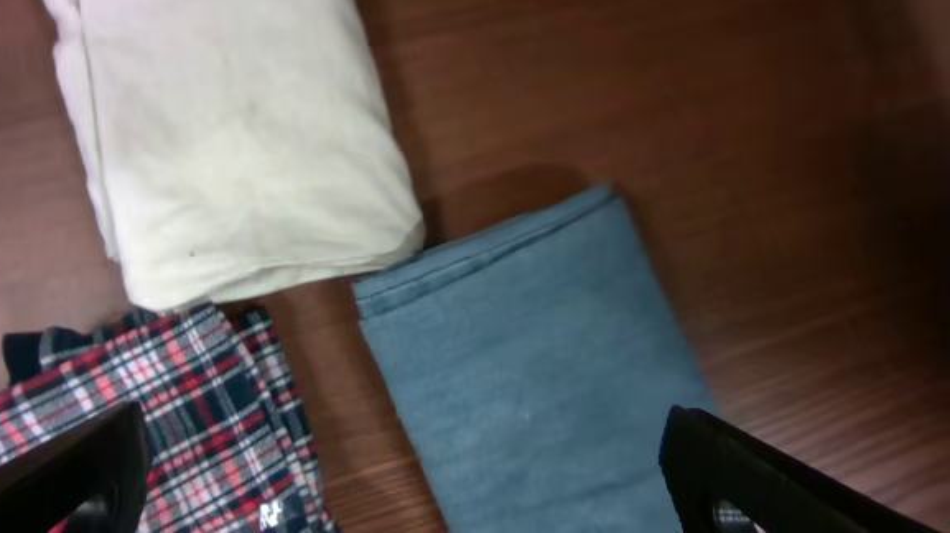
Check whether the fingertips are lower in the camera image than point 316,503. no
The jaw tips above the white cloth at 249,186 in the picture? no
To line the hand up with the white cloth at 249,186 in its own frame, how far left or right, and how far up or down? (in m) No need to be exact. 0.10 meters to the left, 0.03 meters down
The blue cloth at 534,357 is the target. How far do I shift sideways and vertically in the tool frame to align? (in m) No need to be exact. 0.06 meters to the right, 0.12 meters down
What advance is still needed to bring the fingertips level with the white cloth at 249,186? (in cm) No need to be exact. 21 centimeters
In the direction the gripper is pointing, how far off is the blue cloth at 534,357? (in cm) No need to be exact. 18 centimeters
